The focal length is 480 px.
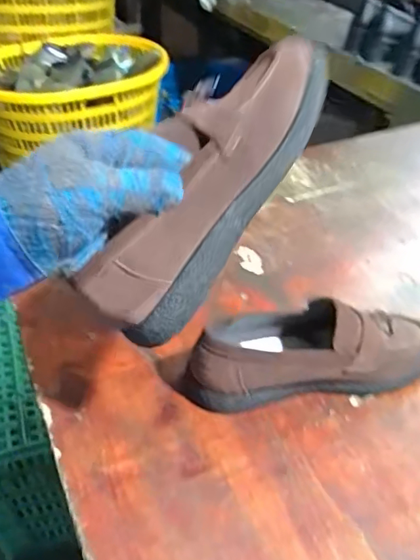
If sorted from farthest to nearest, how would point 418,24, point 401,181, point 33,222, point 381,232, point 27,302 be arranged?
point 418,24 > point 401,181 > point 381,232 > point 27,302 > point 33,222

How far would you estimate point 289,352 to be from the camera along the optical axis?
426mm

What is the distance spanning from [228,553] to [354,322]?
0.752 ft

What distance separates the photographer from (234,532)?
1.166 feet

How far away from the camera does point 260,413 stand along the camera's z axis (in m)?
0.449

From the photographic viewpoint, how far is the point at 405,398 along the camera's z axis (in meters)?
0.475

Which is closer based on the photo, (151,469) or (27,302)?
(151,469)

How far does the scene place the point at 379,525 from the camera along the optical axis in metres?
0.373

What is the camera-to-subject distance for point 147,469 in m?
0.391

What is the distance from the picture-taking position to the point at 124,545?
34.1 cm

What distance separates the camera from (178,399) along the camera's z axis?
0.453 meters

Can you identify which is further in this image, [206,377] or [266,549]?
[206,377]

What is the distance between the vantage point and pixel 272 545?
350 millimetres

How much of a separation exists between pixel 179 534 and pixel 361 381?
0.222 m

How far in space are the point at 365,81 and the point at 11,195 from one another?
1.082 meters

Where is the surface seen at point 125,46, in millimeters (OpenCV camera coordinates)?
(-280, -743, 1665)

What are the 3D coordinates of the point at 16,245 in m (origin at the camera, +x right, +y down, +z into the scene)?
(-0.118, -0.020, 0.288)

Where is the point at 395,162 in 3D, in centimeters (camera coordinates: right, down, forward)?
(29.5, -18.2, 83.8)

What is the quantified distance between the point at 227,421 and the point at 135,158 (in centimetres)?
25.1

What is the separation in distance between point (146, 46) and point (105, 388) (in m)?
1.454

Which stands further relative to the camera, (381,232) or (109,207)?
(381,232)

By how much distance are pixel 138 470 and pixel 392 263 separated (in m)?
0.433

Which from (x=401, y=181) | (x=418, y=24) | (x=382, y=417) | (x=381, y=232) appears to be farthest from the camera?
(x=418, y=24)
